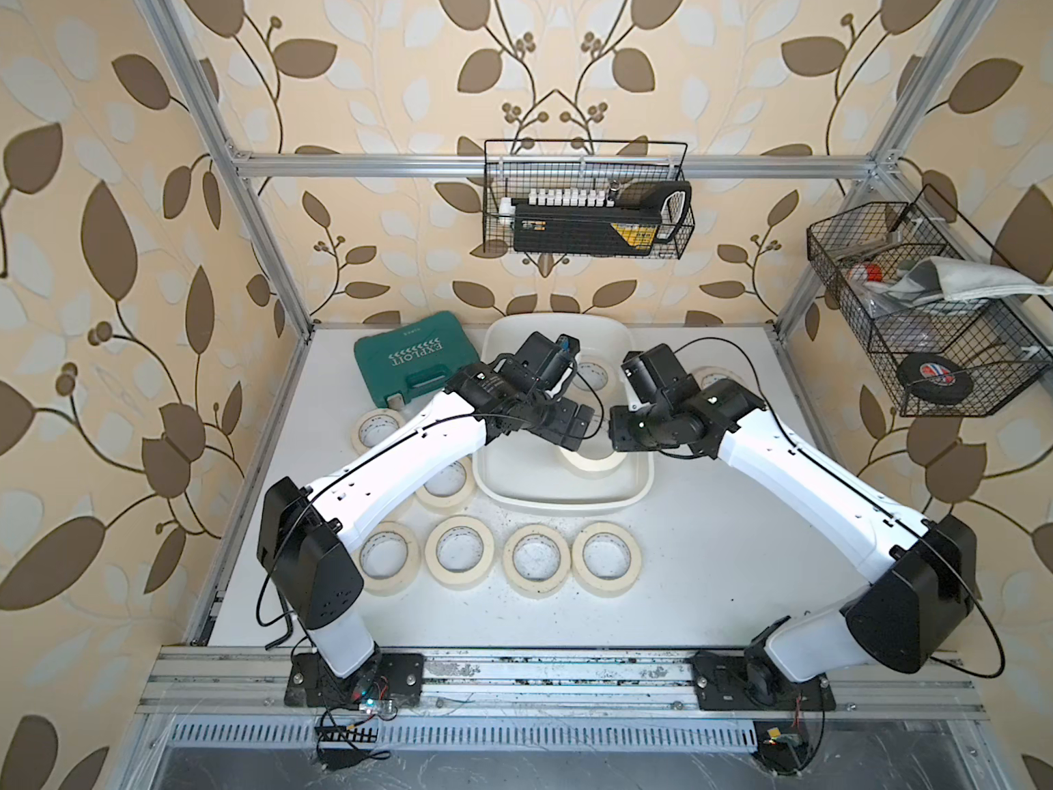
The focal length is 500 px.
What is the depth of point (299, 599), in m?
0.458
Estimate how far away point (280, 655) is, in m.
0.785
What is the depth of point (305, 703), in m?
0.730
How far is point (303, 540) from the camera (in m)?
0.427
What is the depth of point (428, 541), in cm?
86.9
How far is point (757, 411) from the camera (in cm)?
54.4
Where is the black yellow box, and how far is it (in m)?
(644, 216), 0.850 m
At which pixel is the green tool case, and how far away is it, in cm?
(388, 361), 110.8 cm
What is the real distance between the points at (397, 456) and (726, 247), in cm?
92.1
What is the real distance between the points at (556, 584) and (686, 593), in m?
0.221
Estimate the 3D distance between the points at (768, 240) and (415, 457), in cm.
95.5
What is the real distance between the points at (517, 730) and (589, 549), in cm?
29.1
